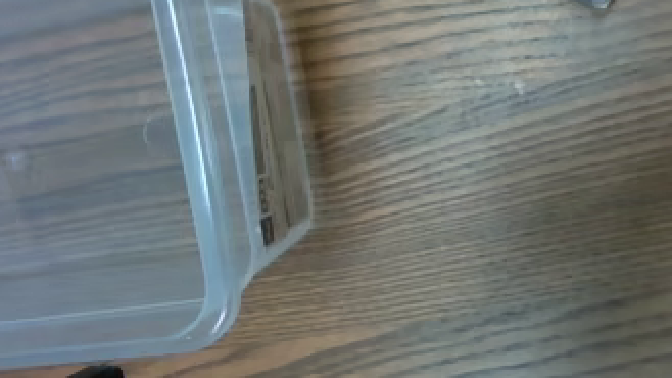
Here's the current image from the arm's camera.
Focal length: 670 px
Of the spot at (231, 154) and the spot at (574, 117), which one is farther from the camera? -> spot at (574, 117)
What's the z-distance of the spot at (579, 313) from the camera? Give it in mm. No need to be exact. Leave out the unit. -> 267
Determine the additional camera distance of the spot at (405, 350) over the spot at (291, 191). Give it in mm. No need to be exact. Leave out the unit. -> 57
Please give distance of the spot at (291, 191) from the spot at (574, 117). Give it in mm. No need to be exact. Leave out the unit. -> 115
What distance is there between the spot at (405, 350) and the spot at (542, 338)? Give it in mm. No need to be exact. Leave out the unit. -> 61
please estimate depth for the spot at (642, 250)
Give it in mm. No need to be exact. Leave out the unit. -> 253
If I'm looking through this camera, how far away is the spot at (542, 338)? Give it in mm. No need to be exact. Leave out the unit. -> 274
